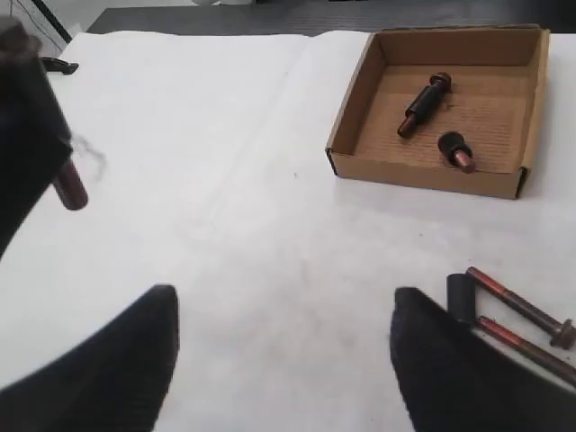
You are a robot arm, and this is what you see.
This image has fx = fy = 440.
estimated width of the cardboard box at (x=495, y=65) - 157 mm
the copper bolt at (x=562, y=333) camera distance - 269 mm
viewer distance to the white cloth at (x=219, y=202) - 430 mm
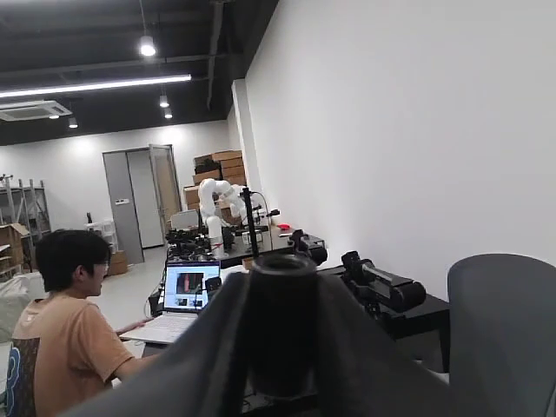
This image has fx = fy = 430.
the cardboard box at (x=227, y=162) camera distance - 6152 mm
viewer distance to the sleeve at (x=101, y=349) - 1403 mm
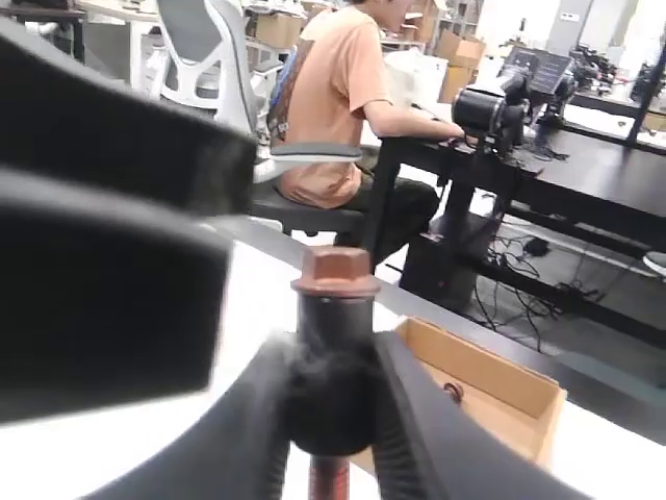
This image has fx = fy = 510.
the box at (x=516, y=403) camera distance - 462 mm
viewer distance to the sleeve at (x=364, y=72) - 1447 mm
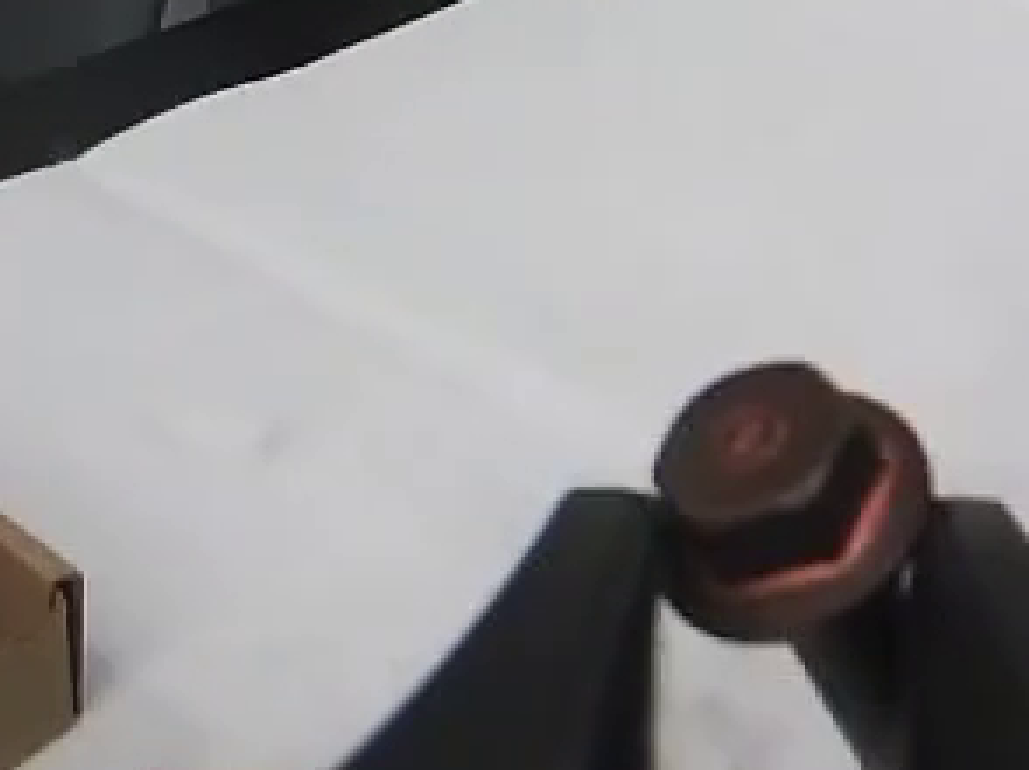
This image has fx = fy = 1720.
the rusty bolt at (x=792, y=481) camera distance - 109 mm
